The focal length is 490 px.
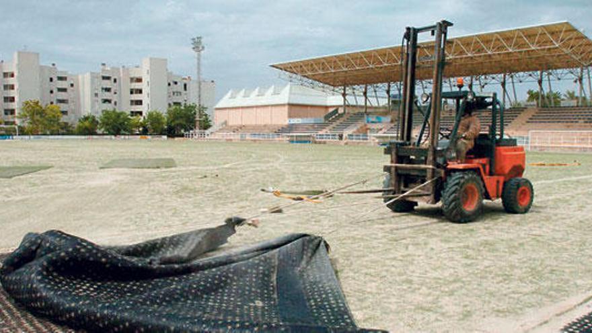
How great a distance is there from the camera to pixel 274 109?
6762 cm

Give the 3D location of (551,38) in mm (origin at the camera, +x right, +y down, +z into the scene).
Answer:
(18602, -9289, 35719)

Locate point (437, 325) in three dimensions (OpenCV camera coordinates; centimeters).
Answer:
(106, 119, 367)

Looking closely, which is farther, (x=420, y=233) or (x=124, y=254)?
(x=420, y=233)

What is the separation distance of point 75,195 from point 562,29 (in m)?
35.2

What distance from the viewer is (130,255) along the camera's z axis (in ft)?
15.7

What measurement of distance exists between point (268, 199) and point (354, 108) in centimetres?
6100

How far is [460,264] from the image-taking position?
5.30m

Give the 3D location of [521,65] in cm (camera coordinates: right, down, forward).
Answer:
(2082, -931, 4534)

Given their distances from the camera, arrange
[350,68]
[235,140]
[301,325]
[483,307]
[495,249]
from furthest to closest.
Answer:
[235,140], [350,68], [495,249], [483,307], [301,325]

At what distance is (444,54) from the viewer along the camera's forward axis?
7.57 meters

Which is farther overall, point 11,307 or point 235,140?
point 235,140

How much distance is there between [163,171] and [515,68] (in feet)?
134

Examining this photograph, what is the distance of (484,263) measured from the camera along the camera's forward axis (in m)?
5.36

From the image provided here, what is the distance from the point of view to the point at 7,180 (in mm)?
13250

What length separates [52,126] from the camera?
259 feet

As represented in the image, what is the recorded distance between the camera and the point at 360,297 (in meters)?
4.23

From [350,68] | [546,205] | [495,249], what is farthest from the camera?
[350,68]

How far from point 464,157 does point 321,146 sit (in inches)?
1361

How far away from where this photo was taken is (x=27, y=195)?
10570mm

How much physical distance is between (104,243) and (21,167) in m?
13.6

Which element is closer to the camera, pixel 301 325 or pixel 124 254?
pixel 301 325

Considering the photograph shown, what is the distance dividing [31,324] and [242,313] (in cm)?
143
